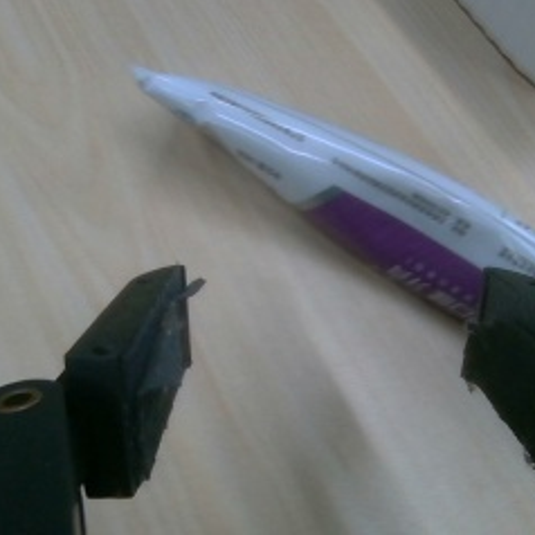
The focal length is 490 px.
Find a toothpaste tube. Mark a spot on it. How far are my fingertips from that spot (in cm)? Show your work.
Where the fingertips would meet: at (325, 293), depth ≈ 11.2 cm
Toothpaste tube: at (414, 223), depth ≈ 15.1 cm
Ahead = object depth − fingertip depth = 15.1 − 11.2 = 3.9 cm
Right of the fingertips ≈ 3.1 cm
Down from the fingertips ≈ -1.9 cm
Distance = √(ahead² + right² + down²) = √(3.9² + 3.1² + (-1.9)²) = 5.3 cm
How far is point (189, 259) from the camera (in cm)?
16.5
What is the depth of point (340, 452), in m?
0.145
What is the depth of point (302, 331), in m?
0.160
